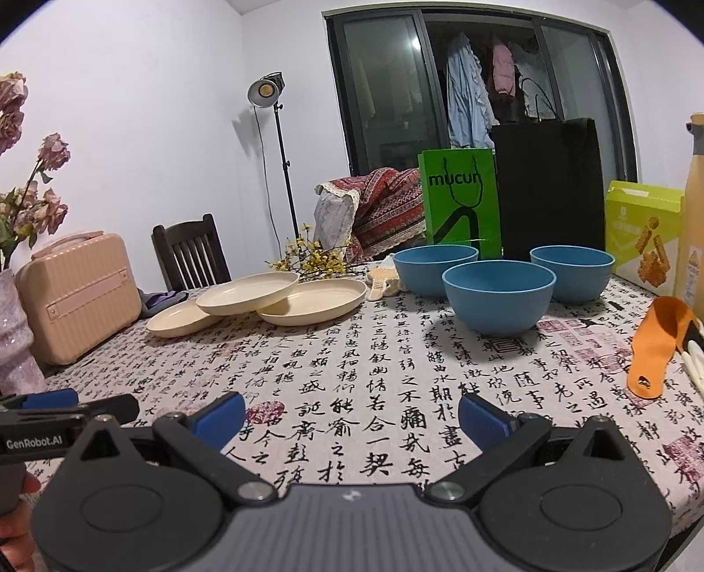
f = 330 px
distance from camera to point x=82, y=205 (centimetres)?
The camera is 68.3 centimetres from point x=82, y=205.

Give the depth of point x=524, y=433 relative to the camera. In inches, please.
I'd estimate 3.0 inches.

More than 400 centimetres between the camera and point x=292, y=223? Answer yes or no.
No

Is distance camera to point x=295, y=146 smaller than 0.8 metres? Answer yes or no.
No

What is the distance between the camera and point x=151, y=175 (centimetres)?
Somewhere near 99.4 centimetres.

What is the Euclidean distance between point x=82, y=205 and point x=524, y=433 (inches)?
About 43.6 inches.

